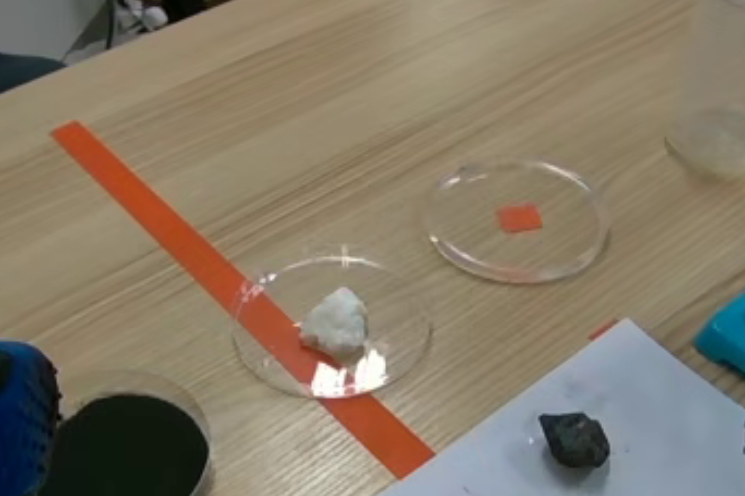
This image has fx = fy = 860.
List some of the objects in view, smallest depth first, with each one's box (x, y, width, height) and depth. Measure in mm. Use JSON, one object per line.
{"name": "dark rock", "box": [540, 411, 70, 57], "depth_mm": 327}
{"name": "white rock", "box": [301, 287, 67, 74], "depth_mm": 379}
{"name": "clear petri dish", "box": [233, 248, 198, 150], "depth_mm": 390}
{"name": "clear petri dish", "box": [423, 161, 187, 124], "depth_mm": 435}

